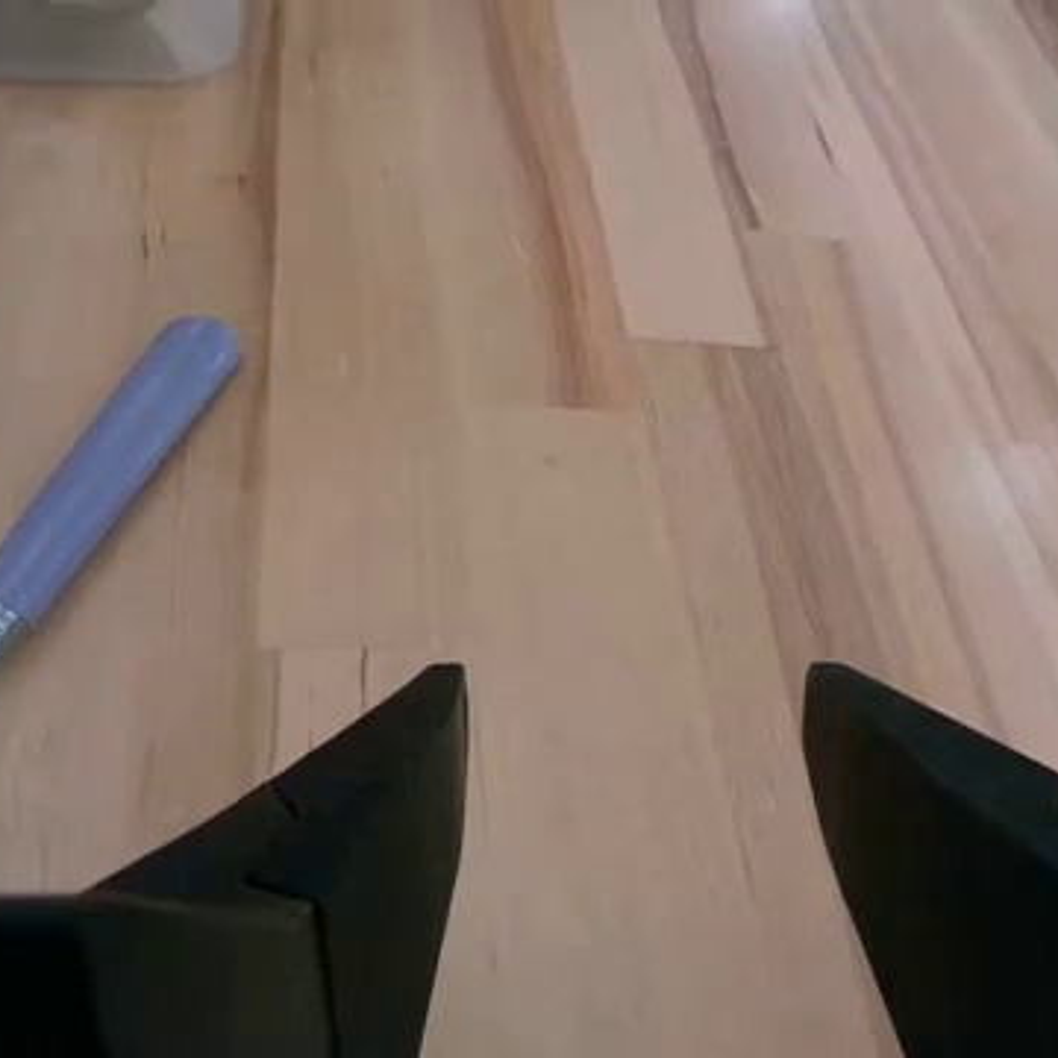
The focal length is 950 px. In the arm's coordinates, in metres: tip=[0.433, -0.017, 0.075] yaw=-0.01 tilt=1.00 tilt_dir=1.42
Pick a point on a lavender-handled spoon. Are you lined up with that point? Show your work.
Lavender-handled spoon: pixel (42, 559)
Where the gripper would land if it went straight down: (522, 890)
Error right in the image ≈ -0.098 m
Error up in the image ≈ 0.053 m
Image right, in the arm's axes = (cos(yaw), sin(yaw)) = (cos(-0.01), sin(-0.01)) = (1.000, -0.010)
Image up, in the arm's axes = (-sin(yaw), cos(yaw)) = (0.010, 1.000)
Move = error right × image right + error up × image up = -0.098 × (1.000, -0.010) + 0.053 × (0.010, 1.000) = (-0.097, 0.054) m
New position = tip + move = (0.433, -0.017) + (-0.097, 0.054) = (0.336, 0.037) m
Length of the move = √((-0.097)² + 0.054²) = 0.111 m
Lined up (within 0.02 m)? 0.111 ≥ 0.02, so no
